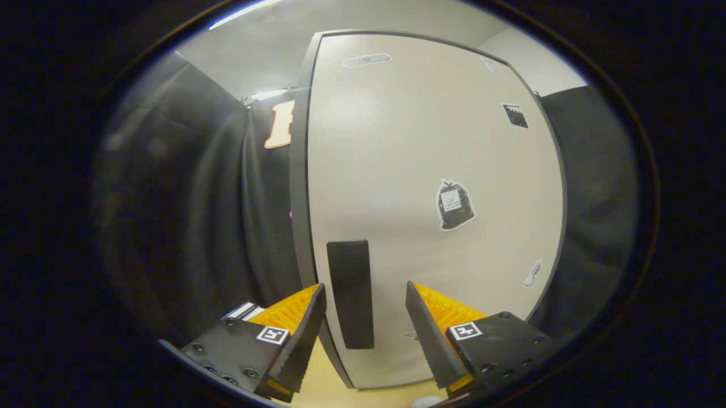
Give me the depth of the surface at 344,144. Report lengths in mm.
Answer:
159 millimeters
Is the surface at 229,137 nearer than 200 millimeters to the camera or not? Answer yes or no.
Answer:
no
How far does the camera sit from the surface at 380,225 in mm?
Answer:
162 millimeters
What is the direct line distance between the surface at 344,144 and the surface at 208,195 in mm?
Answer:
687 millimeters
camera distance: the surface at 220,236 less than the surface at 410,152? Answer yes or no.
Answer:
no
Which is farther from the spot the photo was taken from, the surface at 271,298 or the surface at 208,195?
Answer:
the surface at 271,298
